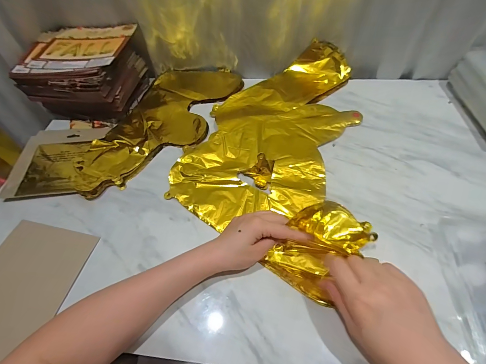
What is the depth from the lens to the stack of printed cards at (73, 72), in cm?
57.0
